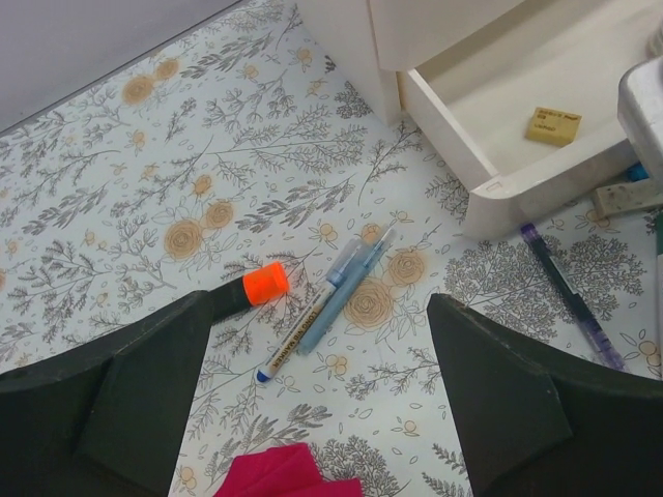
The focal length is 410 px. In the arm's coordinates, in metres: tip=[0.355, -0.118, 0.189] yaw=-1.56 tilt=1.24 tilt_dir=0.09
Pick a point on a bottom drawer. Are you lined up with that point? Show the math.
Bottom drawer: at (555, 54)
Going straight down, the gripper lands at: (372, 353)
Gap right in the picture ≈ 0.163 m
Gap up in the picture ≈ 0.234 m
Picture right, in the arm's axes = (cos(yaw), sin(yaw)) = (cos(-1.56), sin(-1.56)) = (0.011, -1.000)
Picture up, in the arm's axes = (-sin(yaw), cos(yaw)) = (1.000, 0.011)
Move = gap right × picture right + gap up × picture up = 0.163 × (0.011, -1.000) + 0.234 × (1.000, 0.011) = (0.236, -0.160) m
New position = tip + move = (0.355, -0.118) + (0.236, -0.160) = (0.591, -0.278) m
Distance to move = √(0.236² + (-0.160)²) = 0.285 m
Lined up (within 0.02 m)? 0.285 ≥ 0.02, so no
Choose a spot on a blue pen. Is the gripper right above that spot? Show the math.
Blue pen: at (371, 254)
Going straight down, the gripper lands at: (372, 353)
Gap right in the picture ≈ 0.003 m
Gap up in the picture ≈ 0.074 m
Picture right, in the arm's axes = (cos(yaw), sin(yaw)) = (cos(-1.56), sin(-1.56)) = (0.011, -1.000)
Picture up, in the arm's axes = (-sin(yaw), cos(yaw)) = (1.000, 0.011)
Move = gap right × picture right + gap up × picture up = 0.003 × (0.011, -1.000) + 0.074 × (1.000, 0.011) = (0.074, -0.002) m
New position = tip + move = (0.355, -0.118) + (0.074, -0.002) = (0.429, -0.120) m
Distance to move = √(0.074² + (-0.002)²) = 0.074 m
Lined up (within 0.02 m)? 0.074 ≥ 0.02, so no
